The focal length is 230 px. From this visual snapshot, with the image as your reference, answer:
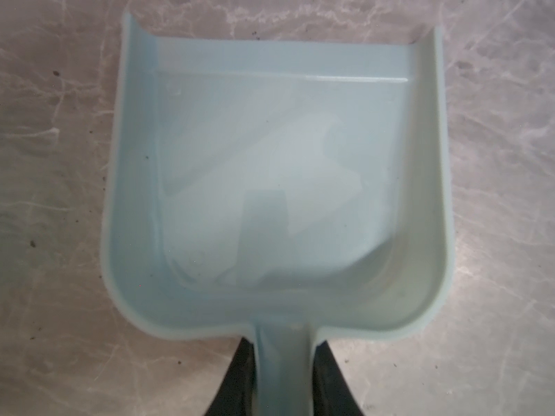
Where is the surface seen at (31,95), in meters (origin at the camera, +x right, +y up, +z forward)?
(-0.120, 0.052, 0.116)

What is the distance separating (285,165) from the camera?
0.345 ft

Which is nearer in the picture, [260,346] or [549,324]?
[260,346]

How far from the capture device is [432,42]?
0.329 feet

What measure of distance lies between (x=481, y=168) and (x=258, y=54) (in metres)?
0.115

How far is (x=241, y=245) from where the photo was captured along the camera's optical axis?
0.104 m

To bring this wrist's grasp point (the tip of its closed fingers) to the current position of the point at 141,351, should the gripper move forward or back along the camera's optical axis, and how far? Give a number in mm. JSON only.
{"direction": "forward", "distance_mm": 27}

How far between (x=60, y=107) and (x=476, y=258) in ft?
0.694

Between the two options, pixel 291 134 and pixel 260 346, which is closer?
pixel 260 346

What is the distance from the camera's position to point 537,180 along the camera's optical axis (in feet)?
0.343

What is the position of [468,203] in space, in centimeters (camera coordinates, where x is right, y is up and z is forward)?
(9.0, 0.2, 10.7)

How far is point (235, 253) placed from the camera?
104mm

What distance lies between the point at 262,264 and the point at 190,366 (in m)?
0.066

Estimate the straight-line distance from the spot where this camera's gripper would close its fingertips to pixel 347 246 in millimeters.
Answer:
45

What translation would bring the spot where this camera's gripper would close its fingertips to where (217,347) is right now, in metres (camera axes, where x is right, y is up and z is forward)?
(-0.032, -0.016, 0.024)

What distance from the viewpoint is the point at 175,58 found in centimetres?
10.8

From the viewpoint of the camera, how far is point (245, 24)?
107 mm

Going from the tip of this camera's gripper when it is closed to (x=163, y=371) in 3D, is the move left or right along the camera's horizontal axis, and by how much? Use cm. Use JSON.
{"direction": "left", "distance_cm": 6.0}

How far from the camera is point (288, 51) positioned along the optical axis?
0.106 meters

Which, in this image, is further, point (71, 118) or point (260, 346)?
point (71, 118)

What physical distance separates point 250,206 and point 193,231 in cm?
2.7

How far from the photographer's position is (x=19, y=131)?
0.118m

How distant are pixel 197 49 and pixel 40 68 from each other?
7.9 centimetres

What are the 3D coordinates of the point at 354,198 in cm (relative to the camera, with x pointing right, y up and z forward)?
(3.5, 0.4, 10.4)

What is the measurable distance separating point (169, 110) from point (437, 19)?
12.8 cm
